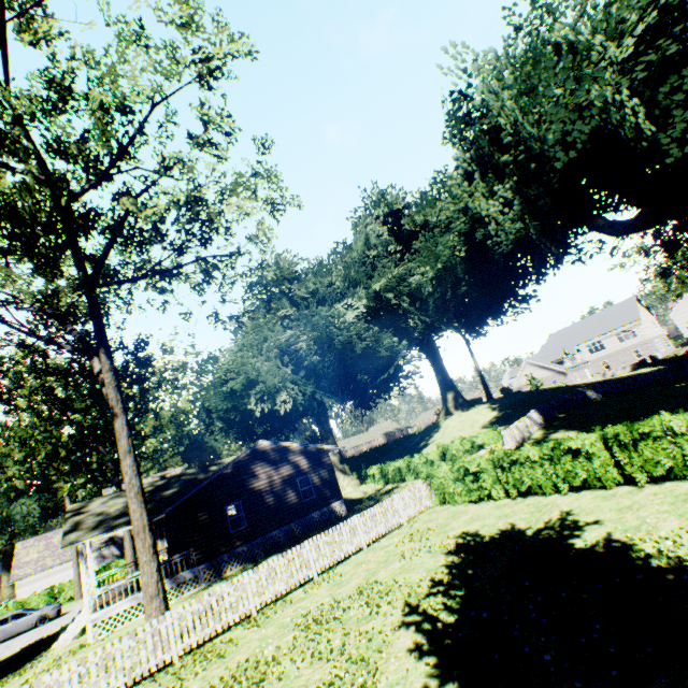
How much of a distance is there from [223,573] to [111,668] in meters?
10.9

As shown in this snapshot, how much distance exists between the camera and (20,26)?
426 inches

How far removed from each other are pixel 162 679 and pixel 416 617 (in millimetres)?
7572

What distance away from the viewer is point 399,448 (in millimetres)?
49781

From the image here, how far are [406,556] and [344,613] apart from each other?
341 centimetres

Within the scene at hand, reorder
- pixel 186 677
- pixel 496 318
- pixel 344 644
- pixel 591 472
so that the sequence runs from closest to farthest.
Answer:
pixel 344 644 → pixel 186 677 → pixel 591 472 → pixel 496 318

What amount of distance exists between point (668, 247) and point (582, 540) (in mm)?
48623

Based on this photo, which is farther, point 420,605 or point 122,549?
point 122,549

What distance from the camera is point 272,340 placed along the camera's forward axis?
35.0 meters

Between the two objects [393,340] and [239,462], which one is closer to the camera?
[239,462]

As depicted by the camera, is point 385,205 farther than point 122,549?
No

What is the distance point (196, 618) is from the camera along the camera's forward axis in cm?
1099

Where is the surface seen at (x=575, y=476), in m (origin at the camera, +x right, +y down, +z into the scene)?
(8.16, 4.68, 12.12)

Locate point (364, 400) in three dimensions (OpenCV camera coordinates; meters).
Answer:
(2.05, 5.52, 33.62)

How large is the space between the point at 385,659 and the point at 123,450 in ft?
36.8

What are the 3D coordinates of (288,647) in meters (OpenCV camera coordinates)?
(-1.40, 7.69, 8.71)

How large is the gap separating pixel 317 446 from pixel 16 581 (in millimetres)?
45081

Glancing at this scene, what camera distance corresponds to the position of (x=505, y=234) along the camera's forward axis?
2133cm

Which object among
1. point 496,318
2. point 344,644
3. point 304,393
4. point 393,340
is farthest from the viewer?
point 496,318

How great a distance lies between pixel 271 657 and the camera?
28.4 ft

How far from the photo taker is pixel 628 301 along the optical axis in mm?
62156

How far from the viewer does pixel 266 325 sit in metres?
34.9

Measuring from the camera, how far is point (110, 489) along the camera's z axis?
53031 millimetres
